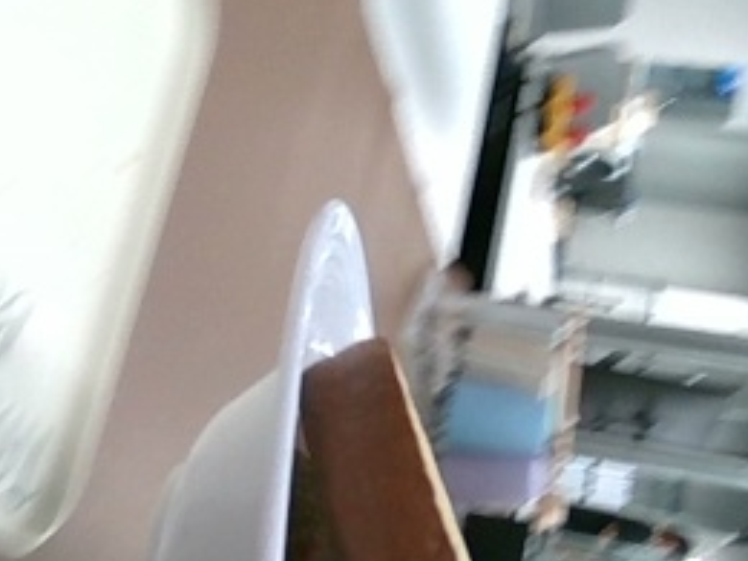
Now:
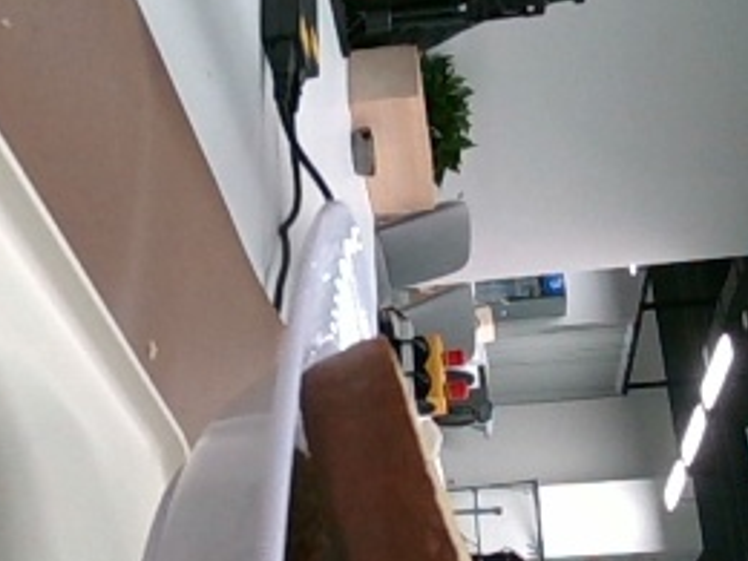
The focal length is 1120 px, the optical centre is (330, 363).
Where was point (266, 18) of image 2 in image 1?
out of view
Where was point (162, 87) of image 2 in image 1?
out of view
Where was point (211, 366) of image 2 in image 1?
out of view
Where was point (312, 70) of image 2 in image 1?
out of view
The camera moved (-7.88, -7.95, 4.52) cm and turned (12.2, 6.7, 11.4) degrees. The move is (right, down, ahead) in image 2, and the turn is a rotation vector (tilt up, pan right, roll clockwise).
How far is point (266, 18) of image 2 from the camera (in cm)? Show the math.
Same point in image 1: out of view, so can't triangulate
Depth by eye ~ 85.6 cm
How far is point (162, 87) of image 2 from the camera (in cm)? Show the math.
Same point in image 1: out of view, so can't triangulate
Depth by eye ~ 51.4 cm
